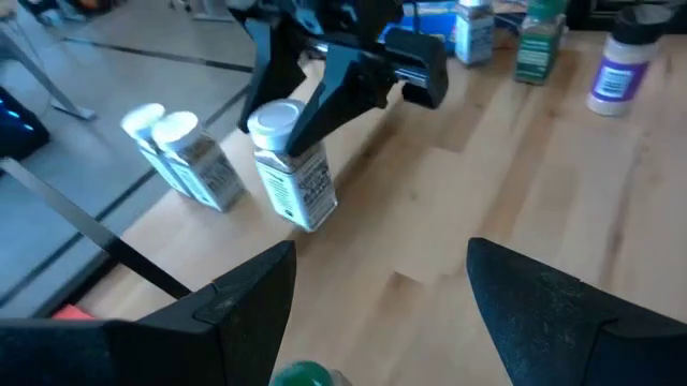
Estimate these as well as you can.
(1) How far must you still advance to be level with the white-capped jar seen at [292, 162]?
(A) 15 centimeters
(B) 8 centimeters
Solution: A
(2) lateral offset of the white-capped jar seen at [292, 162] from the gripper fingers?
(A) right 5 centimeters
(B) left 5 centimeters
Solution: B
